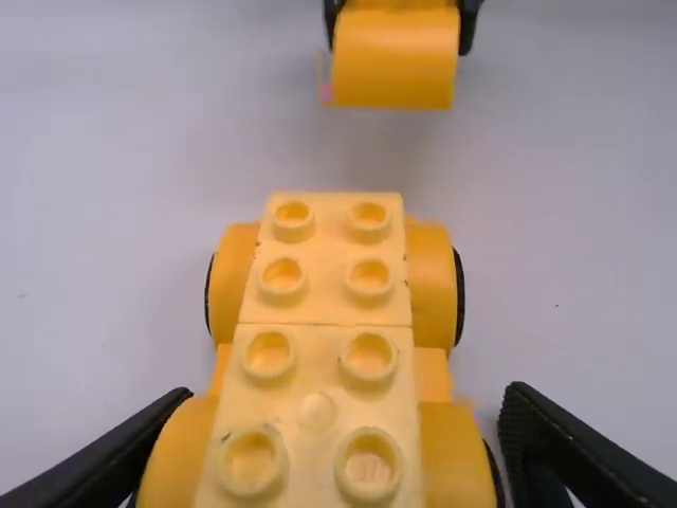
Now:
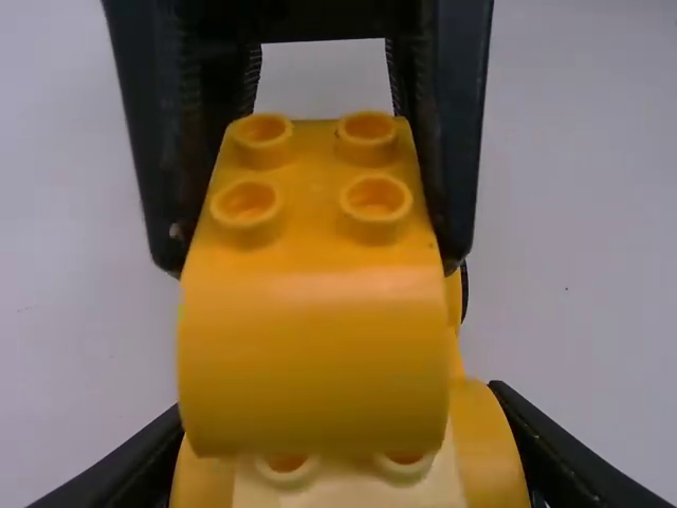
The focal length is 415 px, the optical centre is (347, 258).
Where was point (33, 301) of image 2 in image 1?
[45, 288]
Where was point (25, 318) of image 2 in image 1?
[36, 304]
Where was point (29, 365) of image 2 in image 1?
[35, 349]
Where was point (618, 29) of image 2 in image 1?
[636, 56]
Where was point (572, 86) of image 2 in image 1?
[585, 110]
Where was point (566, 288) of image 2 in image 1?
[561, 308]
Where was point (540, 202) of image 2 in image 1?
[541, 222]
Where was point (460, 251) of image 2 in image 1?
on the gripper
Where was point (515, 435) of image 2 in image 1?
on the gripper
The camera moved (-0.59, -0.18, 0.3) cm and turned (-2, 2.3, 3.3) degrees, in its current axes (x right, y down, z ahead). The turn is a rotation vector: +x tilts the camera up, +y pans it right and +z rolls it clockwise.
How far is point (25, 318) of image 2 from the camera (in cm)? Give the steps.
Match in image 1: (36, 304)
Lens distortion: small
Corrected for the turn = (36, 304) rotated by (2, -2.3, -3.3) degrees = (13, 309)
Shift in x = 13 - 25 = -12 px
Pixels from centre = 13 - 347 = -334 px
Depth = (focal length * move right - pixels from centre * move ahead) / shift = (415 * (-0.59) - (-334) * 0.3) / (-12) = (-244.85 - (-100.2)) / (-12) = -144.65 / (-12) = 12.1 cm
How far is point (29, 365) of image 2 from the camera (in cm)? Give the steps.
Match in image 1: (35, 349)
Lens distortion: small
Corrected for the turn = (35, 349) rotated by (2, -2.3, -3.3) degrees = (16, 355)
Shift in x = 16 - 29 = -13 px
Pixels from centre = 16 - 347 = -331 px
Depth = (focal length * move right - pixels from centre * move ahead) / shift = (415 * (-0.59) - (-331) * 0.3) / (-13) = (-244.85 - (-99.3)) / (-13) = -145.55 / (-13) = 11.2 cm
